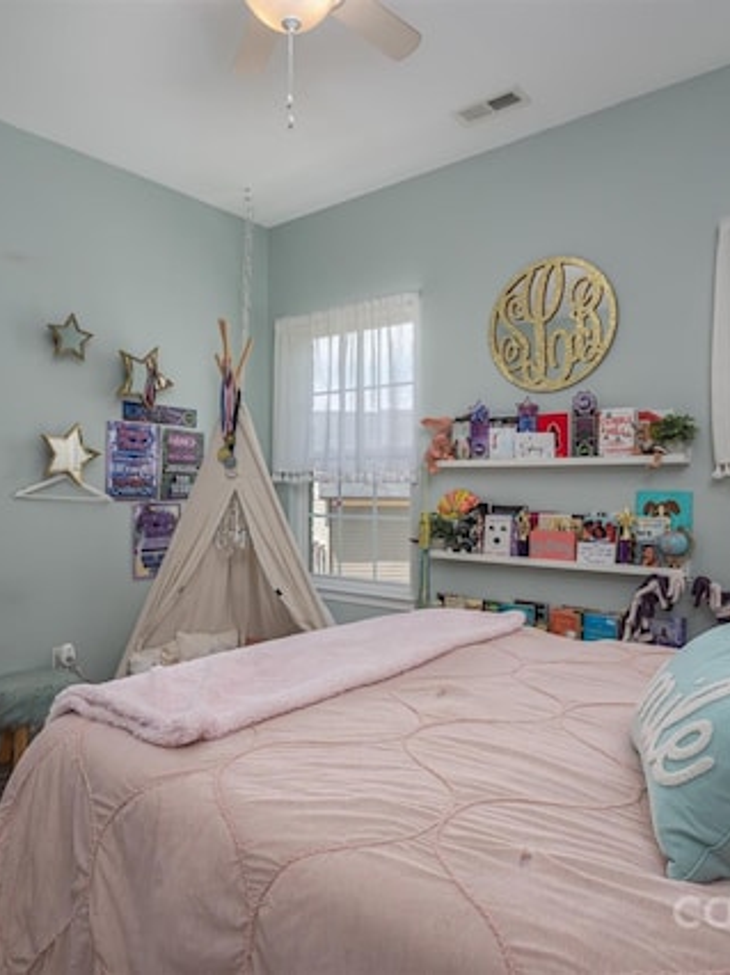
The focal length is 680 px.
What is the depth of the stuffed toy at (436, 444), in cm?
349.8
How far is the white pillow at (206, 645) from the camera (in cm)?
321.1
